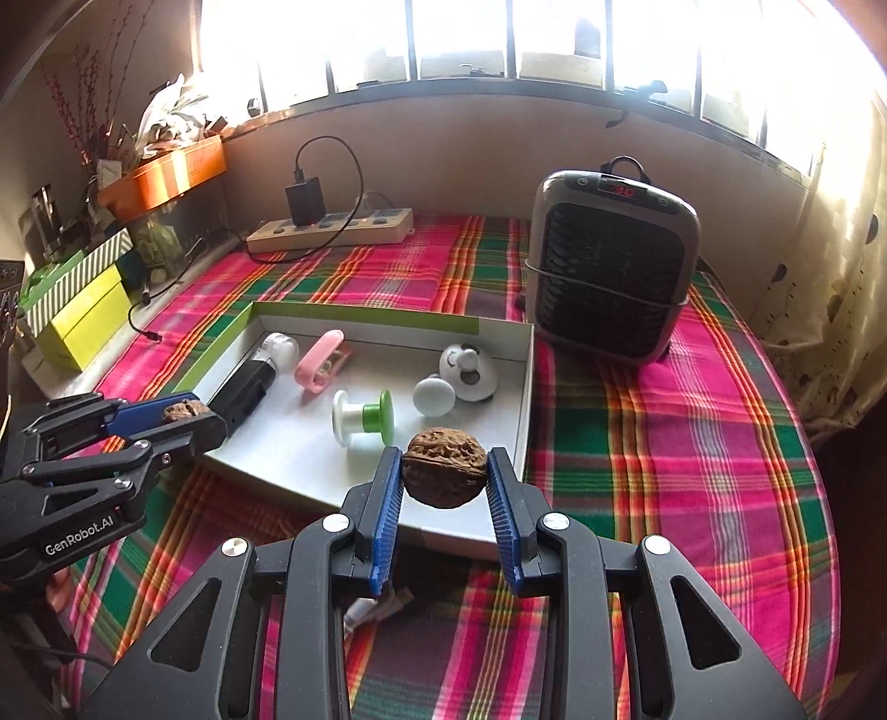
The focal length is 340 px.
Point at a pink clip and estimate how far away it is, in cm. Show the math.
Location: (321, 363)
Endpoints: (303, 387), (343, 335)
Size in pixels = sqrt((343 - 303)**2 + (387 - 335)**2) = 66 px
True size ~ 4.6 cm
Depth = focal length * true size / size in pixels = 340 * 4.6 / 66 = 23.7 cm
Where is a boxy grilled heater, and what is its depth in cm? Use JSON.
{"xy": [614, 246], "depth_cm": 18.1}
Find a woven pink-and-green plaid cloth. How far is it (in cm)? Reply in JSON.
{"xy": [691, 448], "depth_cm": 18.1}
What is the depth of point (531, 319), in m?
0.25
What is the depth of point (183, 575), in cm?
13.3
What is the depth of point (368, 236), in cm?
41.0
